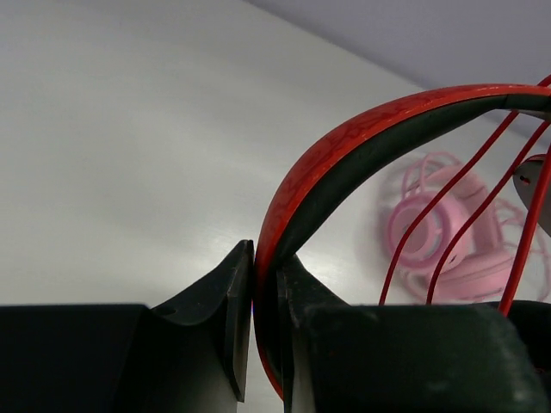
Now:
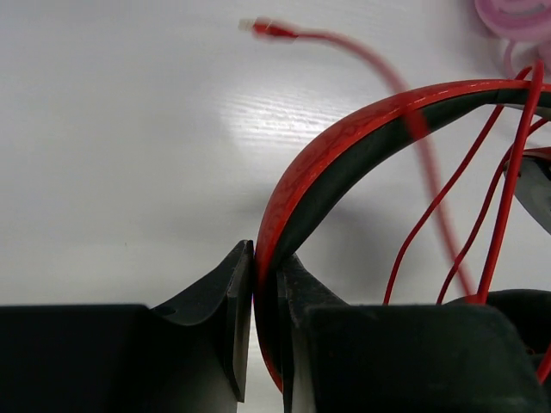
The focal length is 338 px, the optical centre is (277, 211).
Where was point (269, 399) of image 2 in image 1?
out of view
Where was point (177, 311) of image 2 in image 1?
on the gripper
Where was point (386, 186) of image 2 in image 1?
hidden
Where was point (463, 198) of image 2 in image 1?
hidden
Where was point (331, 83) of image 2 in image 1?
hidden
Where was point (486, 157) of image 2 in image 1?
hidden
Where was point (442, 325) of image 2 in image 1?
on the gripper
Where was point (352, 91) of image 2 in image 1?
hidden
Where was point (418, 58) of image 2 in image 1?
[350, 274]
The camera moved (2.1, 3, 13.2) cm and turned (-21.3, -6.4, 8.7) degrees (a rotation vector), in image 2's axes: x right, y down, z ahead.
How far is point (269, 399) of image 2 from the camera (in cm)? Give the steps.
In image 1: out of view, so can't triangulate
Depth by eye ≈ 24.7 cm
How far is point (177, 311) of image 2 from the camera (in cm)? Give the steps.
In image 1: it moves with the camera, so can't triangulate
Depth by eye ≈ 7.2 cm
